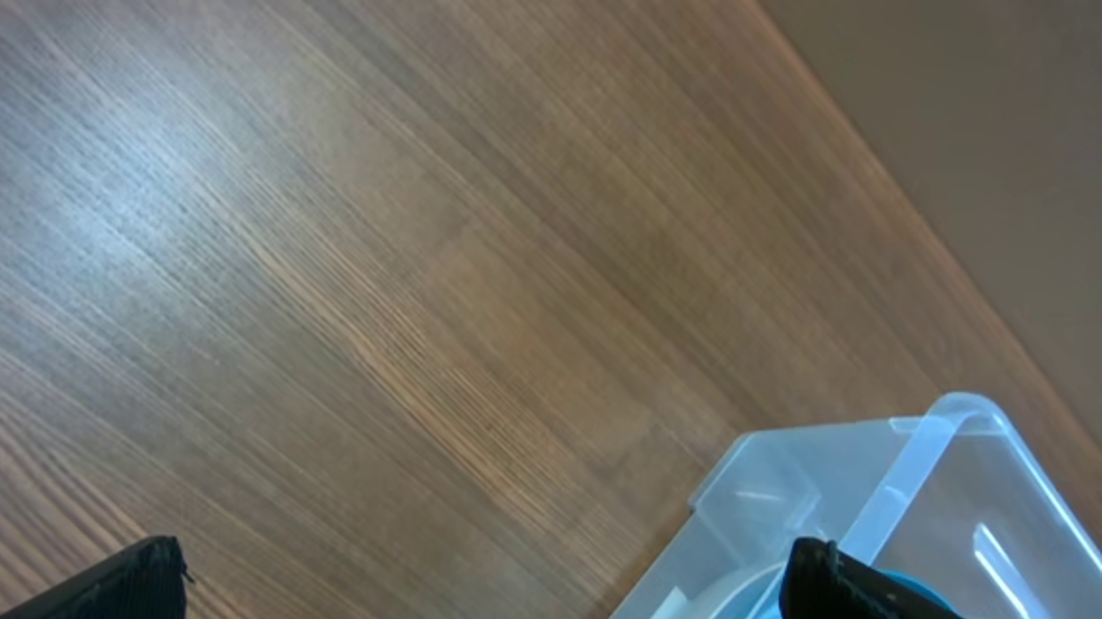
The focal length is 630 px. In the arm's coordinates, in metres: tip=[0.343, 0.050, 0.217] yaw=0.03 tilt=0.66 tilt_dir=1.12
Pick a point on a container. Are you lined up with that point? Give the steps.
Container: at (801, 491)
Going straight down, the gripper lands at: (327, 467)
Offset right in the picture ≈ 0.229 m
Offset up in the picture ≈ -0.011 m
Picture right, in the arm's axes = (cos(yaw), sin(yaw)) = (cos(0.03), sin(0.03)) = (1.000, 0.030)
Picture up, in the arm's axes = (-sin(yaw), cos(yaw)) = (-0.030, 1.000)
Move = offset right × picture right + offset up × picture up = 0.229 × (1.000, 0.030) + (-0.011) × (-0.030, 1.000) = (0.229, -0.004) m
Target = tip + move = (0.343, 0.050) + (0.229, -0.004) = (0.572, 0.046) m
Length of the move = √(0.229² + (-0.004)²) = 0.229 m
Lined up (within 0.02 m)? 0.229 ≥ 0.02, so no
